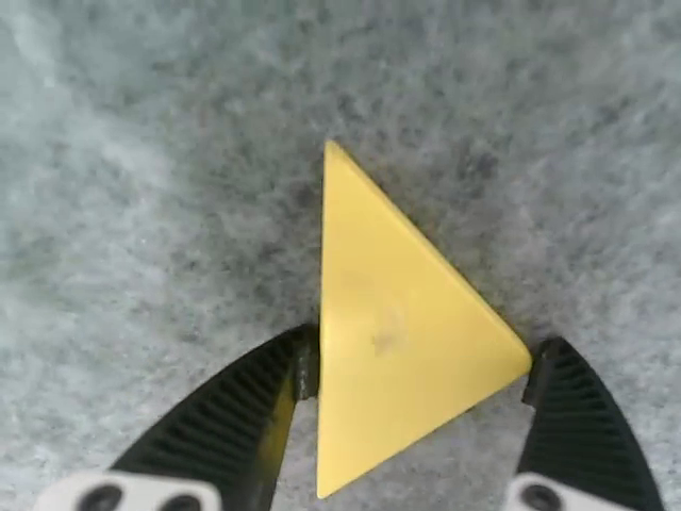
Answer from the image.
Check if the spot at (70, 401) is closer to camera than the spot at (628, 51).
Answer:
no
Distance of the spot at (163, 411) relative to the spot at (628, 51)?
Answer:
13.4 centimetres
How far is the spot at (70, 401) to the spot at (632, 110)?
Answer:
14.9 centimetres
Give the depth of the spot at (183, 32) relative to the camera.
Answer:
8.4 centimetres
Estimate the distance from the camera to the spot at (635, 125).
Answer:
8.9 centimetres
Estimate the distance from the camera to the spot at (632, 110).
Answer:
8.8 centimetres
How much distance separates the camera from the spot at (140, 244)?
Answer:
10.5 centimetres
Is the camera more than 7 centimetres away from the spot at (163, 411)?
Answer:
yes
